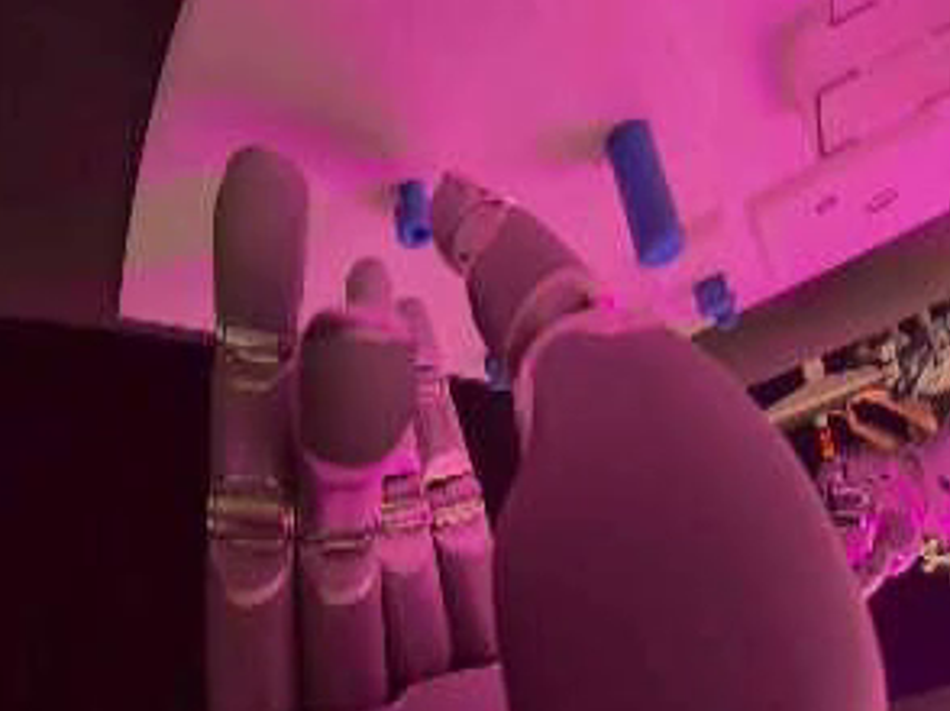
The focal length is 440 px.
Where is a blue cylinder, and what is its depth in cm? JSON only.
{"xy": [631, 150], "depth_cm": 12.8}
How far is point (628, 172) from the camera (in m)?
0.127
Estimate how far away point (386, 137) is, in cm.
12.3
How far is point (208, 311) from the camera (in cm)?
16.7
